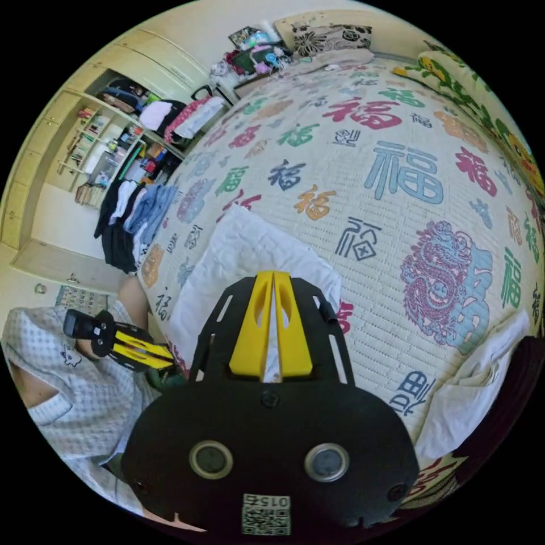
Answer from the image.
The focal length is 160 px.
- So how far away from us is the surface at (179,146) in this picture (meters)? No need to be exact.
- It's about 1.40 meters away.
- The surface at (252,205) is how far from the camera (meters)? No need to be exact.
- I'd say 0.28 meters.
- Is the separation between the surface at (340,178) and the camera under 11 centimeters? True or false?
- false
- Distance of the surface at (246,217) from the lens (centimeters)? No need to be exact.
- 27 centimeters from the camera.
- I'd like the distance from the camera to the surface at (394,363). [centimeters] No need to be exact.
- I'd say 13 centimeters.
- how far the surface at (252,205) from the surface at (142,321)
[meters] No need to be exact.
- Roughly 0.60 meters in a straight line.
